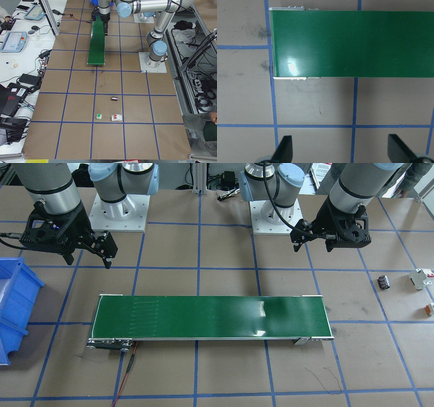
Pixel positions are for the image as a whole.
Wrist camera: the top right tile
claw alignment to the green conveyor belt at pixel x=352, y=44 (metres; use signs: + is right and up):
(+0.05, +0.12)
fingertips to the green conveyor belt at pixel x=352, y=44 along approach axis (metres):
0.22
